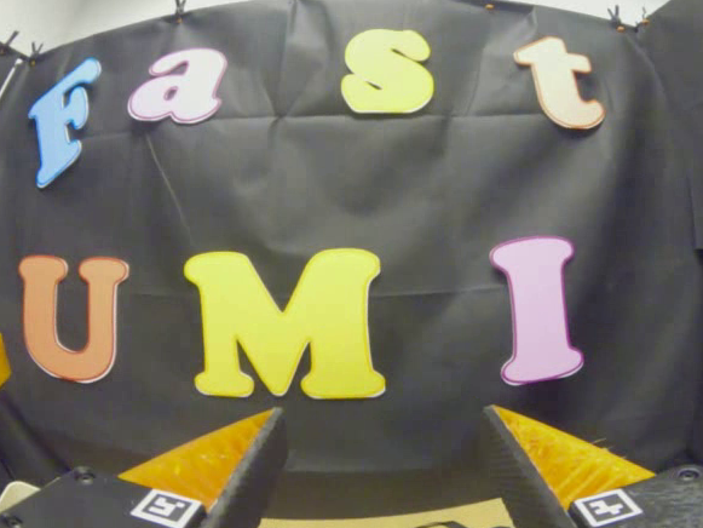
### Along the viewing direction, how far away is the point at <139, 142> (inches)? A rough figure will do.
around 29 inches

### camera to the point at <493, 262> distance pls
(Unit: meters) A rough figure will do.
around 0.68 meters

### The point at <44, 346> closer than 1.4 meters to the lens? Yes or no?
yes

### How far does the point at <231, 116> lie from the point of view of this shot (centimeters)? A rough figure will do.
around 76 centimeters

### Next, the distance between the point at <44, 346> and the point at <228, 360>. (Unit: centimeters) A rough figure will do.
around 48 centimeters

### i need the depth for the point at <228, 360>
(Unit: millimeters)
around 691 millimeters

